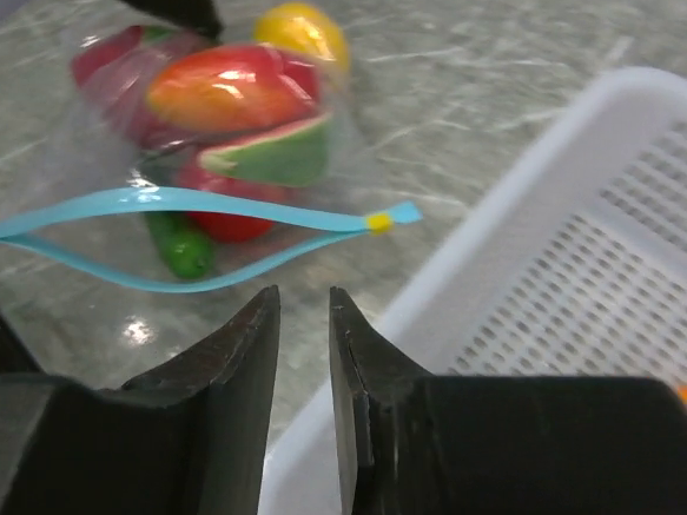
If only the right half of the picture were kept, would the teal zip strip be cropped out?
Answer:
yes
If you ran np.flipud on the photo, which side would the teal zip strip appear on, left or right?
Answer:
left
